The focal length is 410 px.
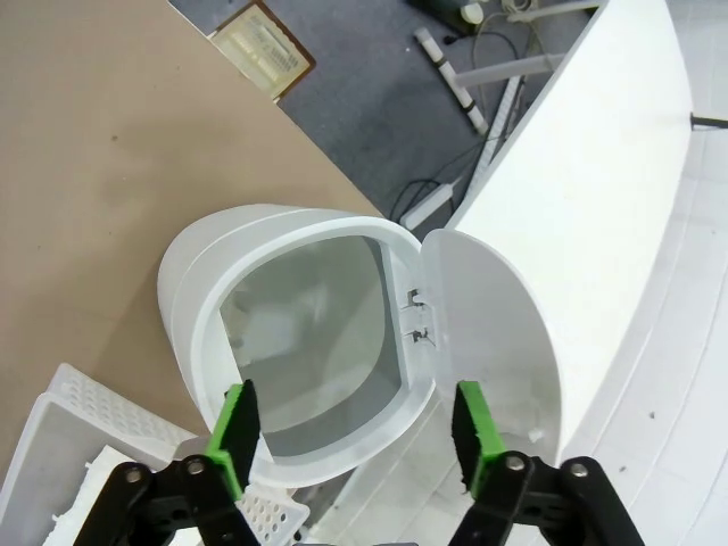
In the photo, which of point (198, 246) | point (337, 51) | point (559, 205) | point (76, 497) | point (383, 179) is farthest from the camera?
point (383, 179)

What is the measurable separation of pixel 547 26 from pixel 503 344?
7.658 feet

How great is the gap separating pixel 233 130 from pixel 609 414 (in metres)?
1.228

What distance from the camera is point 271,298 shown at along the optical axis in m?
0.302

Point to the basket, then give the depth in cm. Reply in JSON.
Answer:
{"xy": [64, 425], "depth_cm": 23.5}

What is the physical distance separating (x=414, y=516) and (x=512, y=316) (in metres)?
1.415

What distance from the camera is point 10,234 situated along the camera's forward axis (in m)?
0.194

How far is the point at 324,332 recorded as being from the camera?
1.064 ft

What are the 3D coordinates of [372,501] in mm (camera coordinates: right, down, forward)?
(30, 824, 1421)

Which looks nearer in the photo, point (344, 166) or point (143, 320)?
point (143, 320)

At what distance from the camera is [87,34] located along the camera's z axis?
0.190m

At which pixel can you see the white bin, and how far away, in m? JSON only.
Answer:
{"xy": [187, 283], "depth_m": 0.177}

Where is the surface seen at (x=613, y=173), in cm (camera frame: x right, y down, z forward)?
(43.5, -19.3, 61.3)

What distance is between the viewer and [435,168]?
1.552 meters

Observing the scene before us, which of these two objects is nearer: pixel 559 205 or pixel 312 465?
pixel 312 465

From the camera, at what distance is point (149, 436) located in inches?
8.58

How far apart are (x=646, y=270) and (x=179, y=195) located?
0.966m

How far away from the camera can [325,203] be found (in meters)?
0.320

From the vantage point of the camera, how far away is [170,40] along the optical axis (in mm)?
224
